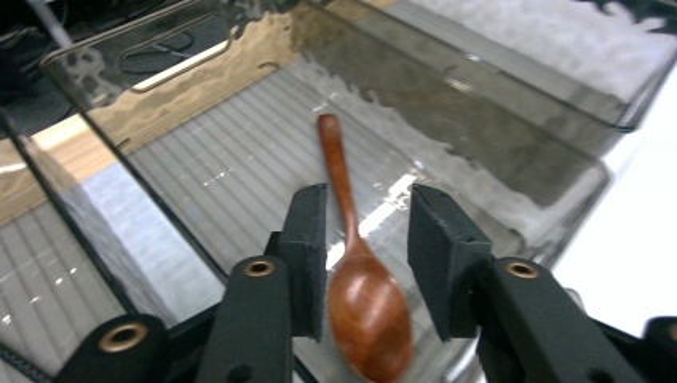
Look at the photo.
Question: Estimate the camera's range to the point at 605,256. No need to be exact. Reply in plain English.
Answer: Relative to the camera, the point at 605,256 sits at a depth of 0.21 m.

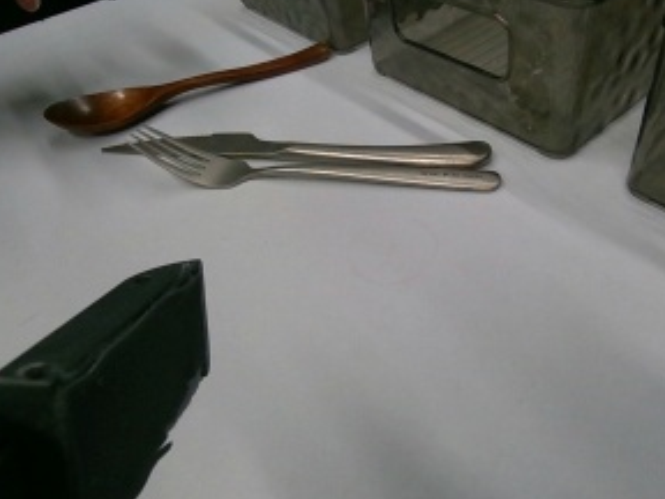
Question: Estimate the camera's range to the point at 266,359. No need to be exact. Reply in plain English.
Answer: Relative to the camera, the point at 266,359 sits at a depth of 0.20 m.

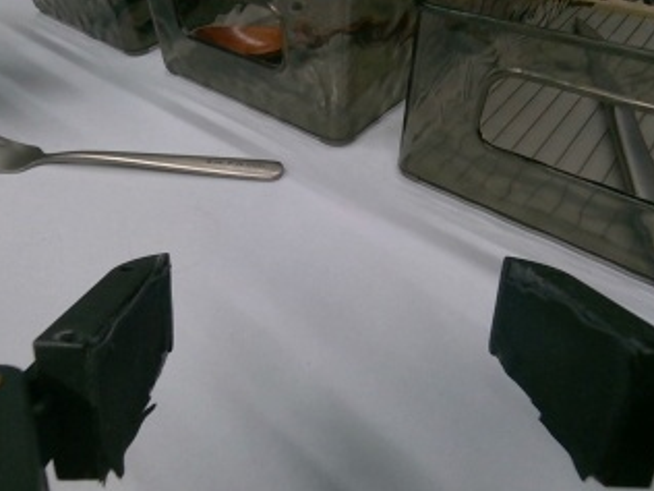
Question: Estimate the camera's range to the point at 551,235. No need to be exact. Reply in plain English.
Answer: Relative to the camera, the point at 551,235 sits at a depth of 0.18 m.

